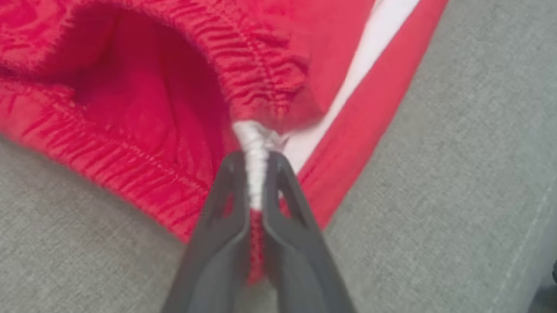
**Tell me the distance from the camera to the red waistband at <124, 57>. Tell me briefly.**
Around 16.4 centimetres.

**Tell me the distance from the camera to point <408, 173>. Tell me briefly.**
Around 16.7 centimetres.

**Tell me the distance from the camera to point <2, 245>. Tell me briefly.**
Around 14.1 centimetres.

